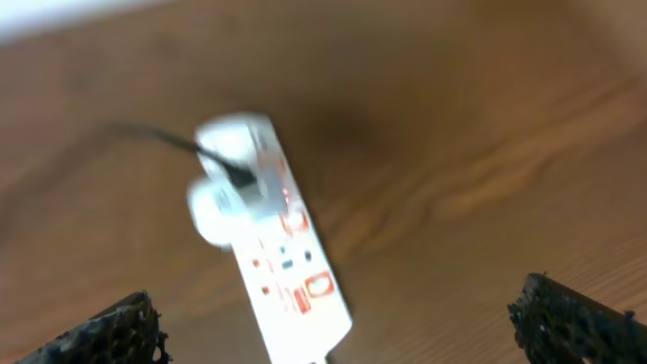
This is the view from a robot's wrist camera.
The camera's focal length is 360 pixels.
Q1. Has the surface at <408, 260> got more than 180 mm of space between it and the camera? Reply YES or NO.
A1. YES

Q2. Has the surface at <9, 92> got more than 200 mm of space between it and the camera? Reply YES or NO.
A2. YES

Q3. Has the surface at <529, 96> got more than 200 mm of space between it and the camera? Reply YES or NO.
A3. YES

